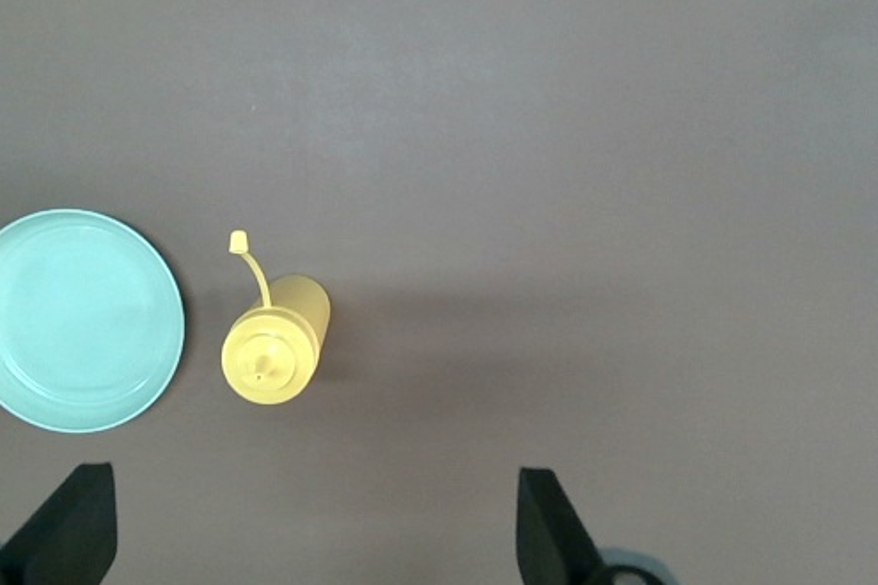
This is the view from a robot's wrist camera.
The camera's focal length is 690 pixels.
Q: Please say whether the yellow squeeze bottle lies to the right of the robot's hand. (yes/no)
A: no
Q: By how much should the gripper move forward to bring its tips level with the yellow squeeze bottle (centimetres)? No need to be exact. Spell it out.
A: twenty-seven centimetres
